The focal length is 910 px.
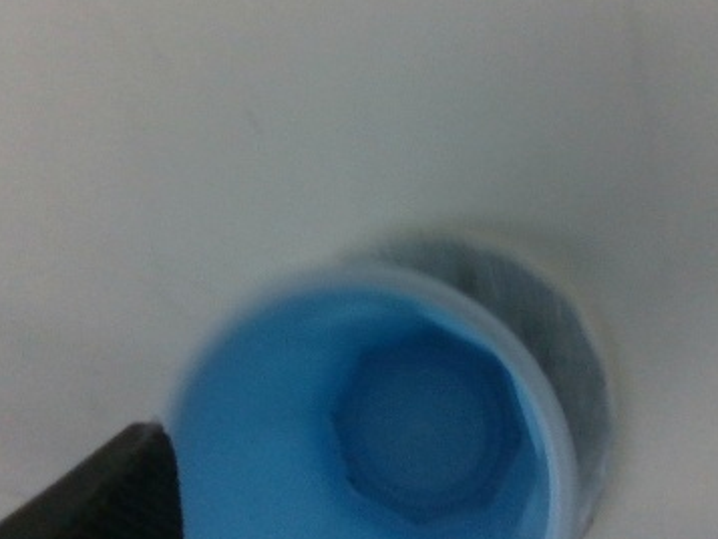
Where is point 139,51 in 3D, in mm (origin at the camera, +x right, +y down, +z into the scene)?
(-56, -56, 234)

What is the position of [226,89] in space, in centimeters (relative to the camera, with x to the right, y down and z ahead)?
(-3.3, -4.5, 23.0)

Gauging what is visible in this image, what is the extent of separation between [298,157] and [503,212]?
53 mm

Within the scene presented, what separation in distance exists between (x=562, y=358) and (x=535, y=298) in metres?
0.015

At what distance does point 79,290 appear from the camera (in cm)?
23.8

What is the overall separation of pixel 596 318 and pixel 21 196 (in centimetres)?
15.0

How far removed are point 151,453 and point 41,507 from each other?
17mm

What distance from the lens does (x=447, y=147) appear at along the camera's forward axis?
21.9 cm

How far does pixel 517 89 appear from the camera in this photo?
215mm

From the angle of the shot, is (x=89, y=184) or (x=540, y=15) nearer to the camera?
(x=540, y=15)

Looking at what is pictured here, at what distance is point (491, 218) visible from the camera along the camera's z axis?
0.216m

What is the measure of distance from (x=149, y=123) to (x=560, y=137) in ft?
0.339

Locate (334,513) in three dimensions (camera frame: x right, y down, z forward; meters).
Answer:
(-0.006, 0.057, 0.212)

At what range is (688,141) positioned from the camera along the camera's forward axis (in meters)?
0.207

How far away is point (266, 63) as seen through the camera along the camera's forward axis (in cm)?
22.8

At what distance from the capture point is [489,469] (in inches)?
8.27

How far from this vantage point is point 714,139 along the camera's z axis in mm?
206

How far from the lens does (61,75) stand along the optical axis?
0.238 meters

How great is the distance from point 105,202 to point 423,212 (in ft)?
0.271

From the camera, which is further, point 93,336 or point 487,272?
point 93,336

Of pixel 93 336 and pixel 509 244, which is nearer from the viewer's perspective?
pixel 509 244
